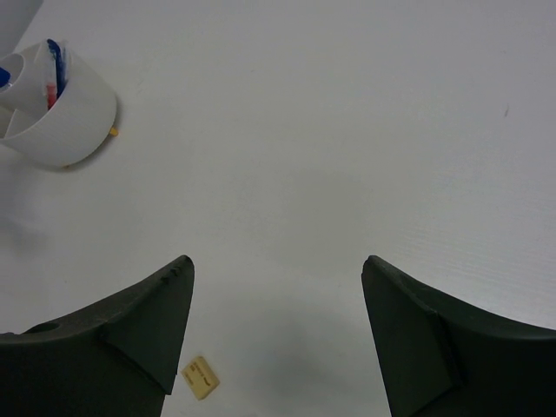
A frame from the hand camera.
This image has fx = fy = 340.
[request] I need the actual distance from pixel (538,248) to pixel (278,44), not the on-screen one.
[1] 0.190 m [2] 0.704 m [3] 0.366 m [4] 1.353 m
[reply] [3]
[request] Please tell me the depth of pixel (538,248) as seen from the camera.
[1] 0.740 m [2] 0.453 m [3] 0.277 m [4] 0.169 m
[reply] [3]
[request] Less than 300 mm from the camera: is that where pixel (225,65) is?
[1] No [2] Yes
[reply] [1]
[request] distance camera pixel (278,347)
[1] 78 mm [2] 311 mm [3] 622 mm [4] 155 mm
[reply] [2]
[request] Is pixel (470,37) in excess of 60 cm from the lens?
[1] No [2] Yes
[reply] [1]
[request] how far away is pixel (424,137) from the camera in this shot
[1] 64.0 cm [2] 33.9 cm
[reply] [2]
